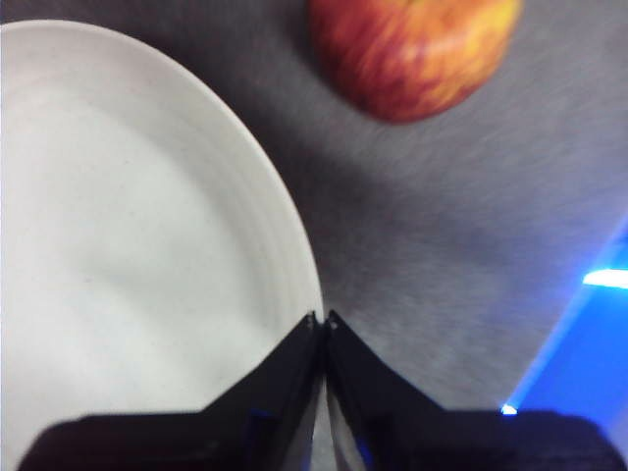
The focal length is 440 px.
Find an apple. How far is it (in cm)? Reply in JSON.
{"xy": [406, 59], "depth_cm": 15.1}
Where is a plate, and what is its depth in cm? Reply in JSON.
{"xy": [158, 262], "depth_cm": 17.5}
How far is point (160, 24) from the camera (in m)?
0.207
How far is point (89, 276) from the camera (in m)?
0.184
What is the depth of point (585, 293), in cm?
18.4
